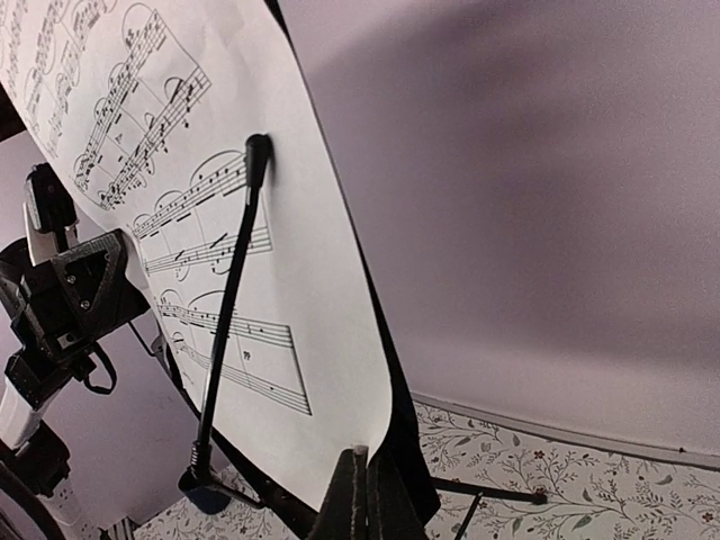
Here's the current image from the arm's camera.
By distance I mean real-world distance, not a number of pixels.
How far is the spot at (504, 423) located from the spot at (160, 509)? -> 87 cm.
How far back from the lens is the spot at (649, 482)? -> 38 cm.
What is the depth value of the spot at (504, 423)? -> 64 cm.
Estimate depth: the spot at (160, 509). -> 77 cm.
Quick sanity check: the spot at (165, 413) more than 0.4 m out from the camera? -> Yes.
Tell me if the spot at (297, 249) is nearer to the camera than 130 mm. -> Yes.
